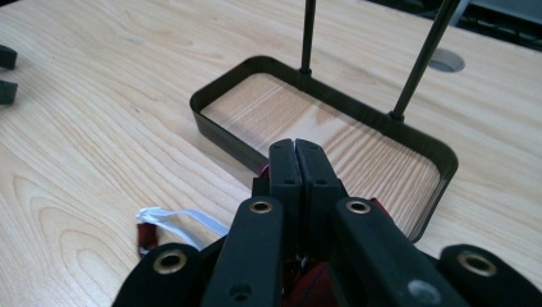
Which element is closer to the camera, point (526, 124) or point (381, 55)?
point (526, 124)

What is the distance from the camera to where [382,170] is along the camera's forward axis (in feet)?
0.70

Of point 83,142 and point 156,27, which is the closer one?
point 83,142

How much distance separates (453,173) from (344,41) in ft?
0.72

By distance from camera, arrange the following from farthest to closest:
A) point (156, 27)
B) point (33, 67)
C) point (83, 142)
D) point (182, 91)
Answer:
point (156, 27) > point (33, 67) > point (182, 91) > point (83, 142)

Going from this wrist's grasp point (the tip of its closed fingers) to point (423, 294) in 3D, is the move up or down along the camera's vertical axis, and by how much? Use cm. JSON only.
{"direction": "down", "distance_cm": 1.7}

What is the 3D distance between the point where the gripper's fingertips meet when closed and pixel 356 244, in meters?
0.06

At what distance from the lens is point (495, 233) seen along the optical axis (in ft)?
0.63

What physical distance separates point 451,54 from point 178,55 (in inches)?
12.72

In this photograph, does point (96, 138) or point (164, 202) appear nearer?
point (164, 202)

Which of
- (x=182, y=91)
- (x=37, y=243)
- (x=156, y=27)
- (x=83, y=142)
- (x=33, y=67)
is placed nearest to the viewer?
(x=37, y=243)

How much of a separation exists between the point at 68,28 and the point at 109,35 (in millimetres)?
63

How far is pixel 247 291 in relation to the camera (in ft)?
0.16

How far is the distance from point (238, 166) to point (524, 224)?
0.700ft

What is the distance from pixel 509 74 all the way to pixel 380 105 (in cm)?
16.2

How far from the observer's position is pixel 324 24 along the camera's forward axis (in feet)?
1.20

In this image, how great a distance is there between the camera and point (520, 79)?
0.30 m

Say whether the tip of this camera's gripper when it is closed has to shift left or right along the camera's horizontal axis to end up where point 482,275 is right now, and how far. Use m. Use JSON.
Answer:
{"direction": "right", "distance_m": 0.033}

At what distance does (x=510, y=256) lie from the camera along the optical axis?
18.3 cm

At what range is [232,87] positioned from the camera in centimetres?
27.0

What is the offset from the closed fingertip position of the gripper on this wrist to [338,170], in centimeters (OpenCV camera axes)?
(4.3, 0.7, 10.1)

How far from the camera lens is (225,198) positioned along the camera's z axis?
21.0cm

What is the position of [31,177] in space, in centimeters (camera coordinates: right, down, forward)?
(-19.3, 1.9, 22.3)

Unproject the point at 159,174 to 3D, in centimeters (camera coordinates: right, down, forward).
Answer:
(-9.0, 1.7, 22.4)

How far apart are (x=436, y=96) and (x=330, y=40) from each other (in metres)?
0.14

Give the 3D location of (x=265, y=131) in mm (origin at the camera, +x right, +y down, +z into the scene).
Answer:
(-5, -19, 239)

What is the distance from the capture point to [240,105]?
0.26m
